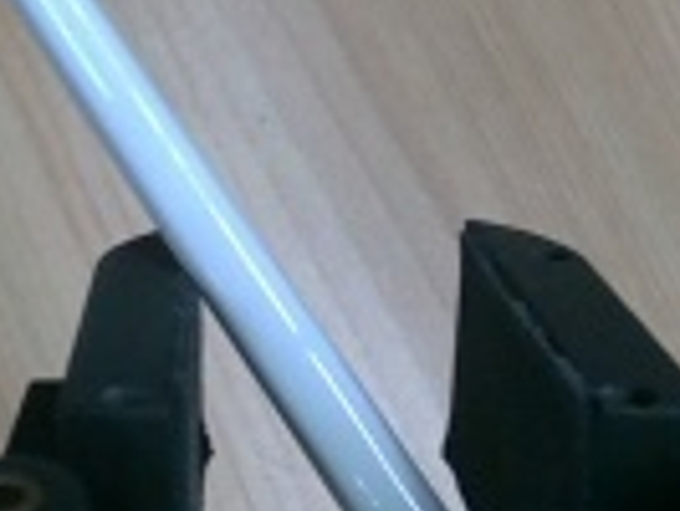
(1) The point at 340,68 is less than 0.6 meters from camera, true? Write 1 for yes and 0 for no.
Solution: 1
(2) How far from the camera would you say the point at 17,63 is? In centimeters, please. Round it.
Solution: Looks like 24 centimeters.
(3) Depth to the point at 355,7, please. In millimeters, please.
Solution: 262 millimeters, roughly.
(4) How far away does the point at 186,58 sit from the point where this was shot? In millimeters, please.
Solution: I'd say 250 millimeters.
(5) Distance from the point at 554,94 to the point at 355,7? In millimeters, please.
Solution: I'd say 50 millimeters.
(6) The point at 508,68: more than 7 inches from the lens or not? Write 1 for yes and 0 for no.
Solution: 1
